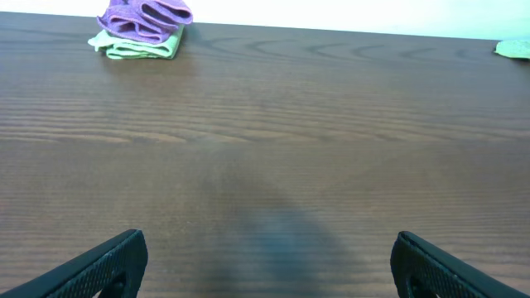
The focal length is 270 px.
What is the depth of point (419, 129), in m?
0.369
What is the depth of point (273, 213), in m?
0.257
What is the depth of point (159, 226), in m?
0.236
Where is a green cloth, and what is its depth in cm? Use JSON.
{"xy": [120, 48], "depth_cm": 41.3}
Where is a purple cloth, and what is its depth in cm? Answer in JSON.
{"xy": [166, 12], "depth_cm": 40.5}
